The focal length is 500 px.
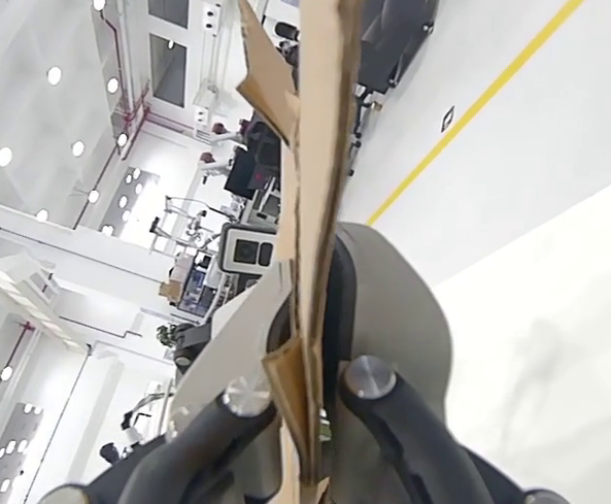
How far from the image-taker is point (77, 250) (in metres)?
5.738

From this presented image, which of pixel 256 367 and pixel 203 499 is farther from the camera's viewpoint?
pixel 256 367

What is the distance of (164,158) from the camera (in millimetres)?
7464

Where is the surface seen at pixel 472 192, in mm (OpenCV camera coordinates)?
(685, -254, 2051)

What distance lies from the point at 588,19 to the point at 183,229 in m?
6.007

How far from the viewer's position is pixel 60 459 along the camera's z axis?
23.140ft

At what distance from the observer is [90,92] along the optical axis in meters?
7.357

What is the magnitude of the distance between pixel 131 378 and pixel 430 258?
20.869 ft

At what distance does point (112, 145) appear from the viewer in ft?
25.106

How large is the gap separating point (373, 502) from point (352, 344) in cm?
2.9

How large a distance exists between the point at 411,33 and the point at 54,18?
511.6 cm

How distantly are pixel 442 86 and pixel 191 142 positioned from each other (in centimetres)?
528.8

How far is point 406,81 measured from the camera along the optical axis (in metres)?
3.777

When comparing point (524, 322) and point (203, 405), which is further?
point (524, 322)

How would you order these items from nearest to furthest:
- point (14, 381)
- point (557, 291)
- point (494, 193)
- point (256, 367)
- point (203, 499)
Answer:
point (203, 499)
point (256, 367)
point (557, 291)
point (494, 193)
point (14, 381)

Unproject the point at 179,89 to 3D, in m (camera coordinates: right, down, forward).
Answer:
(-2.009, -2.524, 7.686)

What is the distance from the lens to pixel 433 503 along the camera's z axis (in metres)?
0.067

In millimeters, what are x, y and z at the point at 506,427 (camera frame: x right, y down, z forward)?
(163, 145, 396)

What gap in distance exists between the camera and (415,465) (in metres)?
0.073

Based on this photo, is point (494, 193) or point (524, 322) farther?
point (494, 193)

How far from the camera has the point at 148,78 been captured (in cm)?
766.6

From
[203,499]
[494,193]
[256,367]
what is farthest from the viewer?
[494,193]

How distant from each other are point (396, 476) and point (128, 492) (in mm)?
41
